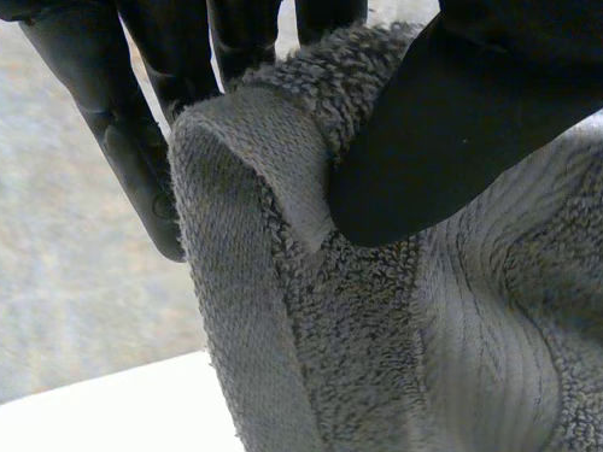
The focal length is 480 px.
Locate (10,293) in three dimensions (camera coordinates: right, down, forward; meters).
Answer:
(-0.376, 0.088, 0.611)

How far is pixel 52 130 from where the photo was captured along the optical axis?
0.61m

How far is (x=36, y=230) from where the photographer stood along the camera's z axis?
24.09 inches

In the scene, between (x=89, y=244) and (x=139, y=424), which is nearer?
(x=139, y=424)

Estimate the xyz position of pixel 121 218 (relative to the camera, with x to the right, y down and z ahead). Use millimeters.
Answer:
(-239, -9, 634)

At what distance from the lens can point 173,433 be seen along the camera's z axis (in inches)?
18.68

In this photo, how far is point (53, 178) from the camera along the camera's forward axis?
612mm

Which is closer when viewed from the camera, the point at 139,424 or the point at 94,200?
the point at 139,424

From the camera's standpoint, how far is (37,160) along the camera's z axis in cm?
60.6

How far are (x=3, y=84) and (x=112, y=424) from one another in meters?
0.43

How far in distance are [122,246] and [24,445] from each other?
10.13 inches

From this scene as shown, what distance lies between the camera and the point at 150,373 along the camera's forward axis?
625 mm

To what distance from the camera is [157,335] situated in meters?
0.66

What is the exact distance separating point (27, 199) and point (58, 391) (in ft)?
0.84

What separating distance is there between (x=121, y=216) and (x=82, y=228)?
0.167 feet

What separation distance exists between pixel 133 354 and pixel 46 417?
0.428ft

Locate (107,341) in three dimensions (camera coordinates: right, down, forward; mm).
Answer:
(-265, 159, 643)

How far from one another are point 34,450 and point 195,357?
0.22 m

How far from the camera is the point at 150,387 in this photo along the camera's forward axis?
1.917 ft

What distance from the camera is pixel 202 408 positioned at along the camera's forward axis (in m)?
0.52
